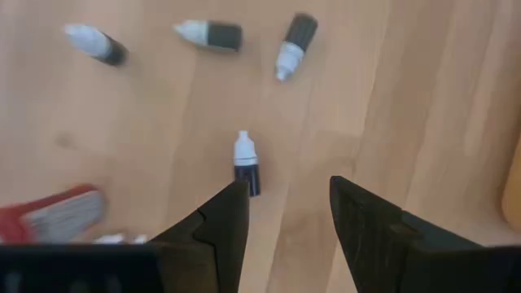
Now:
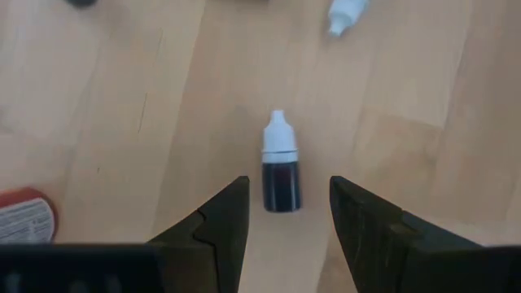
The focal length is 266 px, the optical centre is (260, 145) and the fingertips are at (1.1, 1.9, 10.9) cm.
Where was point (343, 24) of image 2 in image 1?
[285, 73]
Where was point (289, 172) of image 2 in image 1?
[251, 171]
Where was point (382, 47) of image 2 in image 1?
[316, 85]
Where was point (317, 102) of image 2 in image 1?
[271, 123]
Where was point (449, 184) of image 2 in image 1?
[366, 177]
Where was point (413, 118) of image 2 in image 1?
[339, 132]
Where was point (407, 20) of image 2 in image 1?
[334, 65]
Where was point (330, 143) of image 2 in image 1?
[281, 150]
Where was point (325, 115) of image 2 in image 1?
[276, 131]
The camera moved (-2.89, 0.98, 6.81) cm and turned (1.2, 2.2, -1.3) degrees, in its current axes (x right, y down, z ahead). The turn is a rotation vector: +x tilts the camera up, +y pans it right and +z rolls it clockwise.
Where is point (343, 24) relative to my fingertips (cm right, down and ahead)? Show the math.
Same point in image 1: (285, 73)
Lens distortion: small
Corrected for the turn = (285, 73) rotated by (-1.2, -2.2, 1.3) degrees = (276, 80)
Parallax in x = 276 − 343 = -67 px
Pixels from centre = 276 − 260 = 16 px
Depth = (focal length × move right − pixels from centre × move ahead) ÷ parallax = (266 × (-2.89) − 16 × 6.81) ÷ (-67) = (-768.74 − 108.96) ÷ (-67) = -877.7 ÷ (-67) = 13.1 cm
Right of the camera = (x − centre x) × depth ÷ focal length = (343 − 260) × 13.1 ÷ 266 = 4.1 cm
Down from the camera = (y − centre y) × depth ÷ focal length = (24 − 145) × 13.1 ÷ 266 = -6.0 cm
Offset = (right, down, depth) − fingertips = (4.1, -6.0, 13.1) − (1.1, 1.9, 10.9) = (3.0, -7.9, 2.2) cm
Between the fingers? no
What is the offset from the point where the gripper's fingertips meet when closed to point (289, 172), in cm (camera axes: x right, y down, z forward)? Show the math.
Same point in image 1: (251, 171)
Lens distortion: small
Corrected for the turn = (251, 171) rotated by (-1.2, -2.2, 1.3) degrees = (240, 176)
Parallax in x = 240 − 289 = -49 px
Pixels from centre = 240 − 260 = -20 px
Depth = (focal length × move right − pixels from centre × move ahead) ÷ parallax = (266 × (-2.89) − (-20) × 6.81) ÷ (-49) = (-768.74 − (-136.2)) ÷ (-49) = -632.54 ÷ (-49) = 12.9 cm
Right of the camera = (x − centre x) × depth ÷ focal length = (289 − 260) × 12.9 ÷ 266 = 1.4 cm
Down from the camera = (y − centre y) × depth ÷ focal length = (172 − 145) × 12.9 ÷ 266 = 1.3 cm
Offset = (right, down, depth) − fingertips = (1.4, 1.3, 12.9) − (1.1, 1.9, 10.9) = (0.3, -0.6, 2.0) cm
Between the fingers? no
